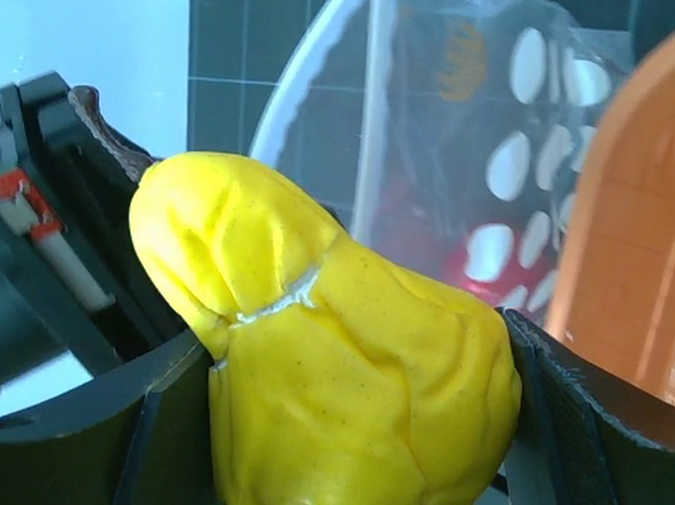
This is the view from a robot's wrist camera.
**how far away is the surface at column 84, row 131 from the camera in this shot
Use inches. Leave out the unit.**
6.3

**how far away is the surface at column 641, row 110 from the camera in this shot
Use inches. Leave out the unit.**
7.9

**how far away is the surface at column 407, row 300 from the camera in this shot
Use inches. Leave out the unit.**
4.0

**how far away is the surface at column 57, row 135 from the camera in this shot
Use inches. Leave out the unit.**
6.2

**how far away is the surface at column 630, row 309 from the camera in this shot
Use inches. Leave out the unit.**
10.9

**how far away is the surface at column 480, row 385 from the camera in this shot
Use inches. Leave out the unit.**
4.0

